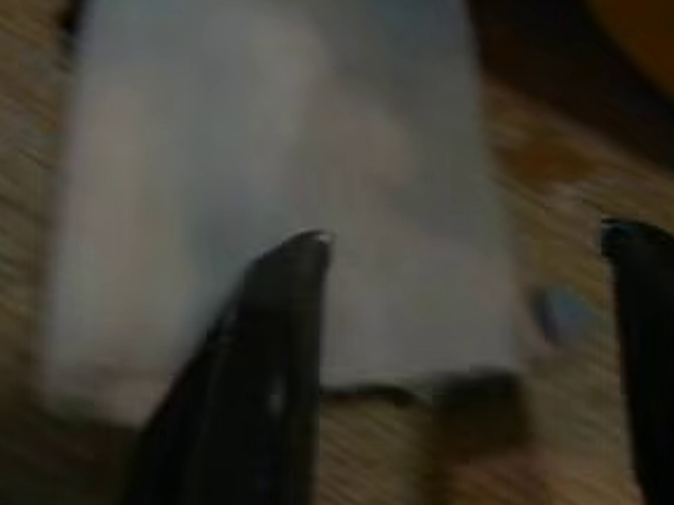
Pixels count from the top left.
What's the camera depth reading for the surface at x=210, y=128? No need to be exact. From where the picture was taken, the surface at x=210, y=128 is about 156 millimeters away.
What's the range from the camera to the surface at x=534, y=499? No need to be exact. The camera's distance to the surface at x=534, y=499 comes out to 158 millimeters.
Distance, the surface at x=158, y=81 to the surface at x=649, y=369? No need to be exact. The straight-line distance between the surface at x=158, y=81 and the surface at x=649, y=369 is 98 millimeters.
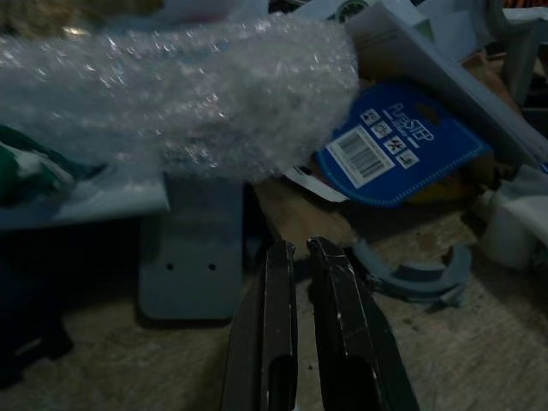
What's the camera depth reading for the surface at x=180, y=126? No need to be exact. From where the picture was taken, the surface at x=180, y=126 is about 140 millimeters away.
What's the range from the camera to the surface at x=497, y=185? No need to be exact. The camera's distance to the surface at x=497, y=185 comes out to 230 millimeters.
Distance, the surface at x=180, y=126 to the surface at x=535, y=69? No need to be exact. The straight-line distance between the surface at x=180, y=126 and the surface at x=535, y=69 is 289 millimeters.
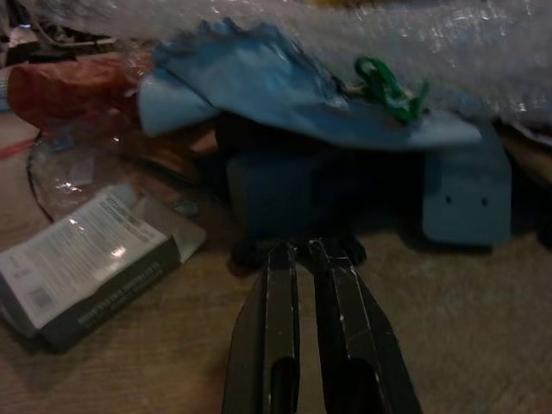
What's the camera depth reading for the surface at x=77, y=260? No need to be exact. From where the picture was taken, the surface at x=77, y=260 is about 195 millimeters away.
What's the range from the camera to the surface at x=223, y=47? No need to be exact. The camera's distance to the surface at x=223, y=47 comes out to 160 millimeters.
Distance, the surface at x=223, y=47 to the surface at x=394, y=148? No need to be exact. The straight-line distance between the surface at x=223, y=47 and the surface at x=394, y=148 is 100 millimeters.
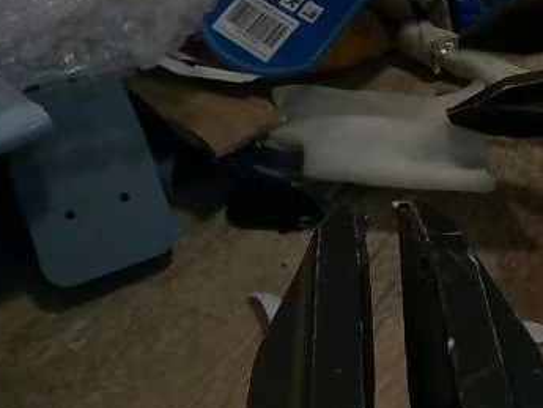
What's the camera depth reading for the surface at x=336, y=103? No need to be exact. From where the picture was taken, the surface at x=336, y=103 is about 295 millimeters away.
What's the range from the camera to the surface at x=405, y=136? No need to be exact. The camera's distance to the surface at x=405, y=136 comes out to 280 millimeters.
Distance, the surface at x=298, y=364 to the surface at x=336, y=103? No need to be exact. The straight-line distance between the surface at x=298, y=364 and the surface at x=336, y=103 is 232 millimeters.
